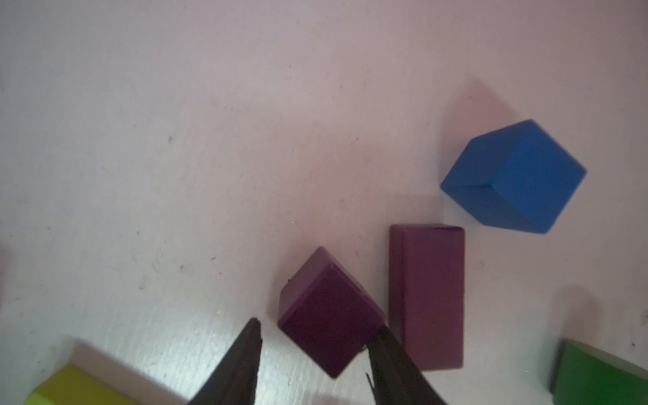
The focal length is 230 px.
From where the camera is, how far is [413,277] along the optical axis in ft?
0.324

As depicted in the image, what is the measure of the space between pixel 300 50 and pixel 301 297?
103mm

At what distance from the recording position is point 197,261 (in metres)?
0.107

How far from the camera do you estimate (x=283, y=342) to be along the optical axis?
0.111 m

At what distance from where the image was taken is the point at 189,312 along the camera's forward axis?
0.107 m

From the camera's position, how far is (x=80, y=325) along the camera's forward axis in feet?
0.335

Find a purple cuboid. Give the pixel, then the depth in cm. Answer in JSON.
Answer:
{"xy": [428, 294], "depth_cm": 9.9}

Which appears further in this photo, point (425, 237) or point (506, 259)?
point (506, 259)

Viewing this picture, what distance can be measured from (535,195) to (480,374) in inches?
3.67

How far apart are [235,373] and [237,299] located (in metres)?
0.045

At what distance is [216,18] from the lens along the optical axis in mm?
104

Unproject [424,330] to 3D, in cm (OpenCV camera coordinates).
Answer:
(4.9, 5.3, 10.0)

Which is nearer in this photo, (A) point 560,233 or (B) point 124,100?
(B) point 124,100

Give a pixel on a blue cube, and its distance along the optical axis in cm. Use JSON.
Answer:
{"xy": [515, 175], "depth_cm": 8.8}

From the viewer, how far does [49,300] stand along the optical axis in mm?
100

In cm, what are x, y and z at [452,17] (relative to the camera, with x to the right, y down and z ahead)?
(7.0, -8.7, 11.4)

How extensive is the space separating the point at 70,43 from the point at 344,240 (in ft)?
0.486

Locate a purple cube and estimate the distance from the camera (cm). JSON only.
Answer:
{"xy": [325, 308], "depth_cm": 8.4}

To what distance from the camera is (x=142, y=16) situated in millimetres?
101
